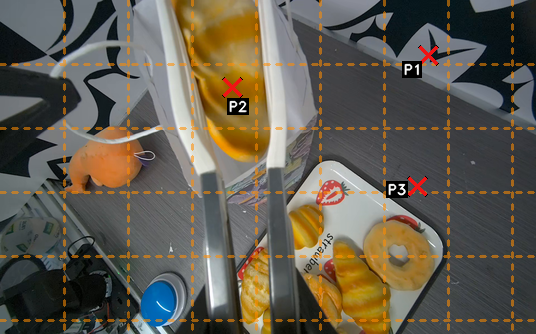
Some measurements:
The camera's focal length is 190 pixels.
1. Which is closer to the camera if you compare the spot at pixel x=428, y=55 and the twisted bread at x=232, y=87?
twisted bread at x=232, y=87
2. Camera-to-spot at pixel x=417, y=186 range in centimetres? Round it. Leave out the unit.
37
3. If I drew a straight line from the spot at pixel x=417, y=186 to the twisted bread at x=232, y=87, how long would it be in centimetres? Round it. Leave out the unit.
43
